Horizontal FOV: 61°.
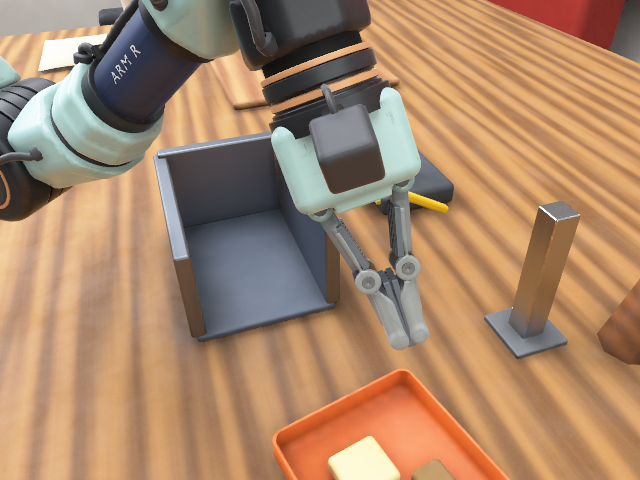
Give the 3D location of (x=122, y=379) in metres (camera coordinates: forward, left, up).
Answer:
(0.487, 0.177, -0.125)

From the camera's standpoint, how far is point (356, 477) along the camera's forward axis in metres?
0.389

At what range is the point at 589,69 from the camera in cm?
107.6

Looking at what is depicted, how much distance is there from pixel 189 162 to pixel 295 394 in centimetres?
29.0

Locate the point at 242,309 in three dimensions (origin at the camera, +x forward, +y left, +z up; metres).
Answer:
(0.544, 0.078, -0.070)

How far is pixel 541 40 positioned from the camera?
1.228 metres

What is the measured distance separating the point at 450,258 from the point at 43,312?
1.438 ft

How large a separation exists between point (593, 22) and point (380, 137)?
2.537 meters

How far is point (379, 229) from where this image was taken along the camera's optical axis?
66.1 centimetres

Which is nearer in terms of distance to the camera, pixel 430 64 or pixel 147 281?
pixel 147 281

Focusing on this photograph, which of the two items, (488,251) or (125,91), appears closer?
(125,91)

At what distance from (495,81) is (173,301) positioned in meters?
0.770

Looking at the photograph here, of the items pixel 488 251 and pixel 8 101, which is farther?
pixel 488 251

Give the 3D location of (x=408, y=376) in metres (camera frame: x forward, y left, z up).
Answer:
(0.457, -0.074, -0.115)

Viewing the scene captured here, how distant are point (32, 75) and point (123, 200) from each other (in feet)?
1.927

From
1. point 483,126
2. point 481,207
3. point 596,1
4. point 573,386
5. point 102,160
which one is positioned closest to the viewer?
point 102,160

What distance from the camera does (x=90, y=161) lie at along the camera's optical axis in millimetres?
394

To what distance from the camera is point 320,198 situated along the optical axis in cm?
28.7

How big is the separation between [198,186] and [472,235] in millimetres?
328

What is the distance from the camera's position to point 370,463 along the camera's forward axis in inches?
15.66

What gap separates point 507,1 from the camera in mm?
2741

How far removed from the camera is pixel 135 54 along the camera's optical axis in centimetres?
32.8

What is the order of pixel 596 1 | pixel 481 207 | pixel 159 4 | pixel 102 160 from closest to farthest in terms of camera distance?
pixel 159 4
pixel 102 160
pixel 481 207
pixel 596 1
